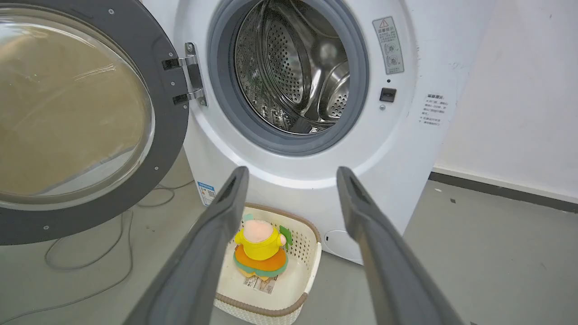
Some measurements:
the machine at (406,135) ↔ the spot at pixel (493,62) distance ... 57.3 cm.
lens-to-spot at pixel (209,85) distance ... 51.3 cm.
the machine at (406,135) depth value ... 36.9 cm.
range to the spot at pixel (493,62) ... 64.7 cm.
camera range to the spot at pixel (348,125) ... 41.9 cm.
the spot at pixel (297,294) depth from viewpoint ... 54.8 cm.
